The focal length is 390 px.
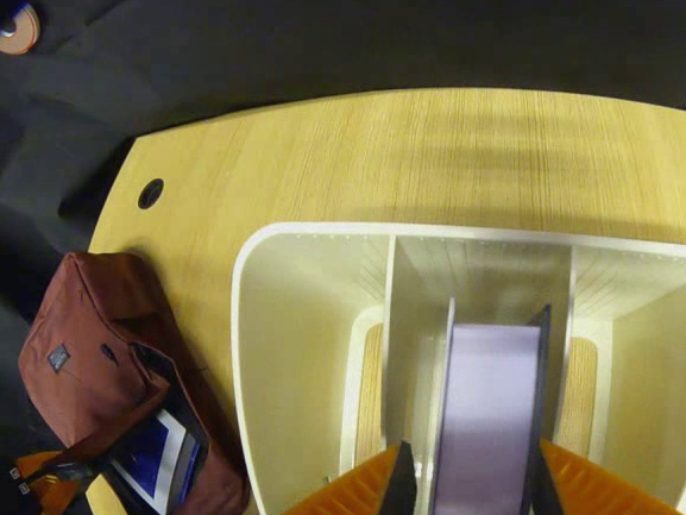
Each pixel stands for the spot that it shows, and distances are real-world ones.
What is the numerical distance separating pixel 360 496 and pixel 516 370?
0.288ft

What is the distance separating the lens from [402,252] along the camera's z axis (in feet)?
0.583

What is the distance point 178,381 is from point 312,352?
18.9 cm

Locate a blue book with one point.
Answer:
[152, 462]

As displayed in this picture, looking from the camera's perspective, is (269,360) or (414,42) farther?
(414,42)

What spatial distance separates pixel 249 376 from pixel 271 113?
0.428m

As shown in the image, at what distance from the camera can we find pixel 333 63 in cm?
37.0

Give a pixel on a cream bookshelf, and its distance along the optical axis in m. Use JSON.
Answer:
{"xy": [301, 332], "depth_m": 0.268}

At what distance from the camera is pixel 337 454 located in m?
0.320

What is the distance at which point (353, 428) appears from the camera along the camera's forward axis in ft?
1.092

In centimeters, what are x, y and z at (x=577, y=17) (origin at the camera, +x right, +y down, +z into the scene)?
(16.4, -23.5, 20.8)

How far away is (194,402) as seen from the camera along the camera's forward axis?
352mm

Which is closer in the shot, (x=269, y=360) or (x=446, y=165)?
(x=269, y=360)

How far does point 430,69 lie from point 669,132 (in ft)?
1.002

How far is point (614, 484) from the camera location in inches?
2.99

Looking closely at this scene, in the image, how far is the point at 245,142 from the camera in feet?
1.648

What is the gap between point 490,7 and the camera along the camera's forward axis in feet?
0.754

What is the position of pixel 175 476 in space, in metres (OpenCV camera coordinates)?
(-0.213, 0.258, 0.332)

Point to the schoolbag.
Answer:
[99, 356]
